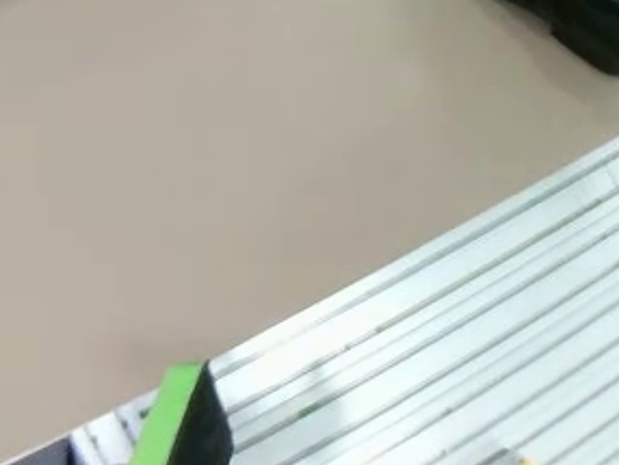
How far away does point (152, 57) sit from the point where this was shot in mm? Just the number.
522
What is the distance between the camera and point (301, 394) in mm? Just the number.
647
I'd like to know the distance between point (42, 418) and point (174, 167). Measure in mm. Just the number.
188
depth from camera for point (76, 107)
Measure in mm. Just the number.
513
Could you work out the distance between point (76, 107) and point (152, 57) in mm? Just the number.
62
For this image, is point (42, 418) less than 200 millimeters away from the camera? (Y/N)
N.
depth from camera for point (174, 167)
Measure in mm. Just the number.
517
